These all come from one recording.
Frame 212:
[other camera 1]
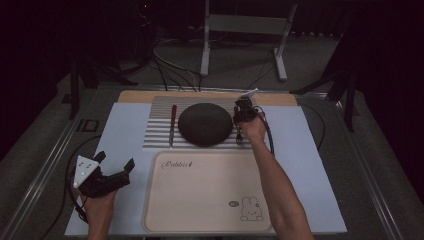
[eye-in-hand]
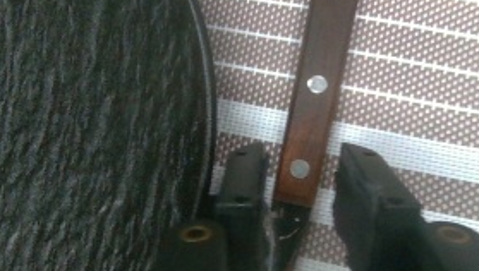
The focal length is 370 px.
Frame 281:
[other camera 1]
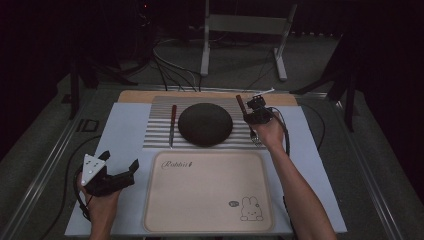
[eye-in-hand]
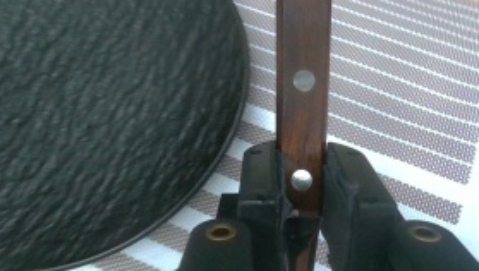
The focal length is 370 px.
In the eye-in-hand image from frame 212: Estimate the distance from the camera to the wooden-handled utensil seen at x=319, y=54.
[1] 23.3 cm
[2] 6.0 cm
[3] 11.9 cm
[3] 11.9 cm

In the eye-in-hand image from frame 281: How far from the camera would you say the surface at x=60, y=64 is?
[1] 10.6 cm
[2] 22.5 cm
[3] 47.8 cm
[2] 22.5 cm

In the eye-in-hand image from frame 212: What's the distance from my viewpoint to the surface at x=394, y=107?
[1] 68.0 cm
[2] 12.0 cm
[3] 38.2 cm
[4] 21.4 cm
[2] 12.0 cm

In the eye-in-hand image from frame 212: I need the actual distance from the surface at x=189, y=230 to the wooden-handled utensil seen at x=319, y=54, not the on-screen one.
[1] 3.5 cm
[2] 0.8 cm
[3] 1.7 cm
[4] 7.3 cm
[4] 7.3 cm

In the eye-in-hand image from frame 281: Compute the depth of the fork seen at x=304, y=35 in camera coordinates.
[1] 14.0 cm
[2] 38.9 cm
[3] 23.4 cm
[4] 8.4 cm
[4] 8.4 cm

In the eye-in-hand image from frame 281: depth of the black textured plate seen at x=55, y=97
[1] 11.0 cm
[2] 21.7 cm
[2] 21.7 cm

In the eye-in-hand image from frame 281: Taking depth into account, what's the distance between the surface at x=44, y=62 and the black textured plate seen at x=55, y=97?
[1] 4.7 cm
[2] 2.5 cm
[2] 2.5 cm

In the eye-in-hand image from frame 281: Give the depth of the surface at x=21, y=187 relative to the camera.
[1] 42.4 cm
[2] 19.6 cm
[2] 19.6 cm

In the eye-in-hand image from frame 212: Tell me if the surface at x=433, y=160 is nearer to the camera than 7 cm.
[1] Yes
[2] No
[2] No

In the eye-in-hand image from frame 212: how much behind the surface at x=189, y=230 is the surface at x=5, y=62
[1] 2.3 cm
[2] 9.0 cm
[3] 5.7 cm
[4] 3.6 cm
[3] 5.7 cm

